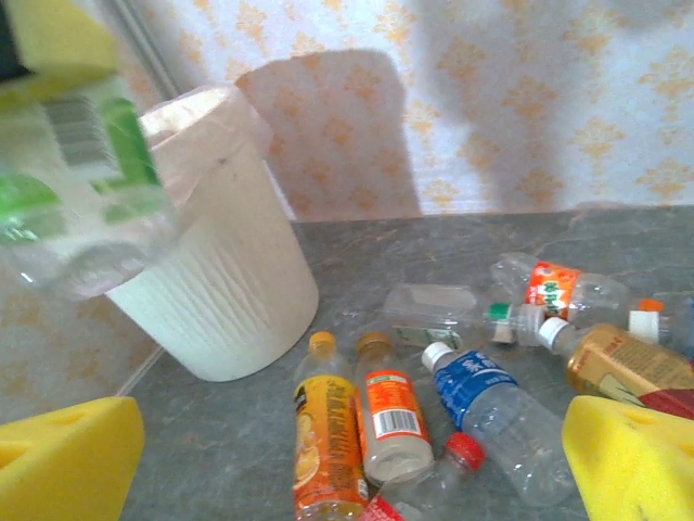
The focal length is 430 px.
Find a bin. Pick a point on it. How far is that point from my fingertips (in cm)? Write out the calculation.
Where the fingertips would meet: pixel (353, 416), depth ≈ 9.3 cm
Bin: pixel (217, 293), depth ≈ 47.2 cm
Forward = object depth − fingertip depth = 47.2 − 9.3 = 37.9 cm
Right of the fingertips ≈ -15.0 cm
Down from the fingertips ≈ 0.6 cm
Distance = √(forward² + right² + down²) = √(37.9² + (-15.0)² + 0.6²) = 40.8 cm
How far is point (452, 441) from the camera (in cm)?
33.9
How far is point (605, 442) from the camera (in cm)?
8.0
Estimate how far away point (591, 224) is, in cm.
53.6
